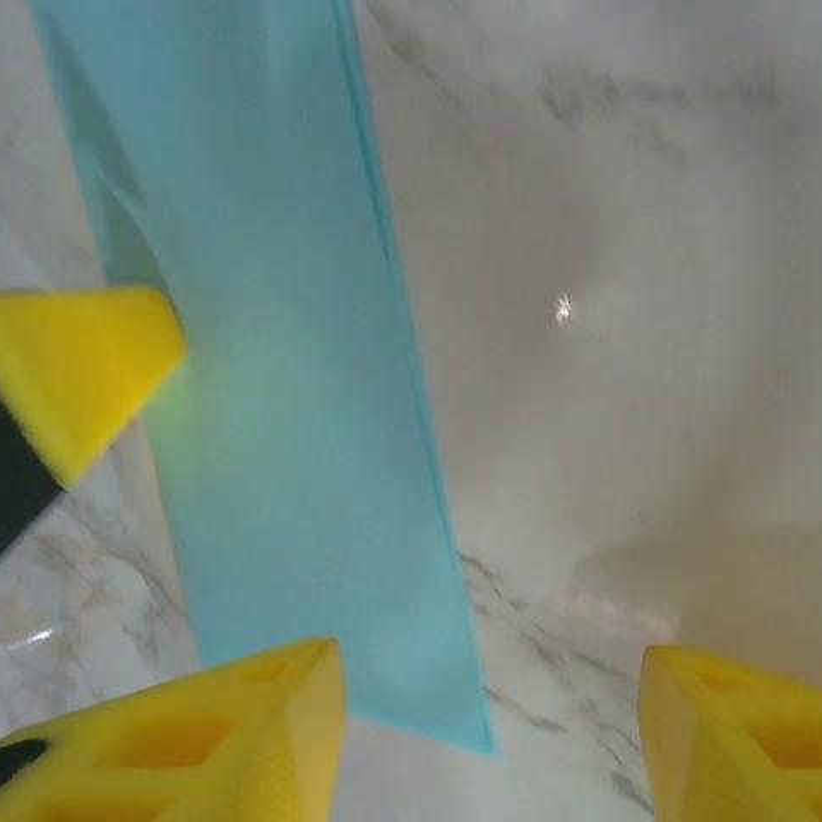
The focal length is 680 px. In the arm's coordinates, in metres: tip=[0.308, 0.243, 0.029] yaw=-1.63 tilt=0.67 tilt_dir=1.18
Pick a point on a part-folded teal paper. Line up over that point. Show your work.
Part-folded teal paper: at (218, 120)
Going straight down, the gripper lands at: (563, 621)
Error right in the picture ~ -0.079 m
Error up in the picture ~ 0.083 m
Picture right, in the arm's axes = (cos(yaw), sin(yaw)) = (cos(-1.63), sin(-1.63)) = (-0.059, -0.998)
Picture up, in the arm's axes = (-sin(yaw), cos(yaw)) = (0.998, -0.059)
Move = error right * picture right + error up * picture up = -0.079 * (-0.059, -0.998) + 0.083 * (0.998, -0.059) = (0.087, 0.074) m
New position = tip + move = (0.308, 0.243) + (0.087, 0.074) = (0.395, 0.317) m
Length of the move = sqrt(0.087**2 + 0.074**2) = 0.114 m
Lined up before the move (within 0.02 m)? 0.114 >= 0.02, so no
